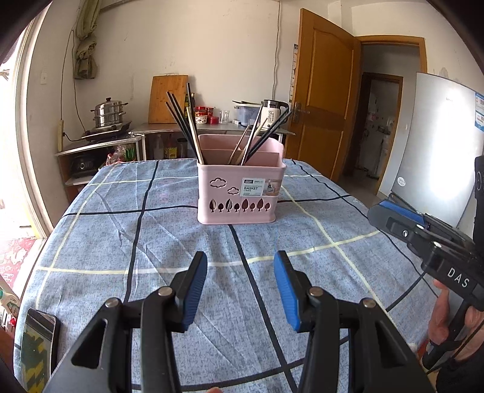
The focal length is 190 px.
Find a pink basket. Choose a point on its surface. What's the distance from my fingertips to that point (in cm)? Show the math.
Where the fingertips would meet: at (239, 256), depth ≈ 13.1 cm
Pink basket: at (226, 199), depth ≈ 31.5 cm
Forward = object depth - fingertip depth = 31.5 - 13.1 = 18.4 cm
Right of the fingertips ≈ -2.2 cm
Down from the fingertips ≈ -4.8 cm
Straight-line distance = √(forward² + right² + down²) = √(18.4² + (-2.2)² + (-4.8)²) = 19.1 cm
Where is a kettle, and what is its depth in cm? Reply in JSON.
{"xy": [271, 112], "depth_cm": 121.6}
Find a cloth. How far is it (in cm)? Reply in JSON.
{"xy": [132, 221], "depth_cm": 30.2}
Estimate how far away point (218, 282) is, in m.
0.222
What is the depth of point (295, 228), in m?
0.335
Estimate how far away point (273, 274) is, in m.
0.243
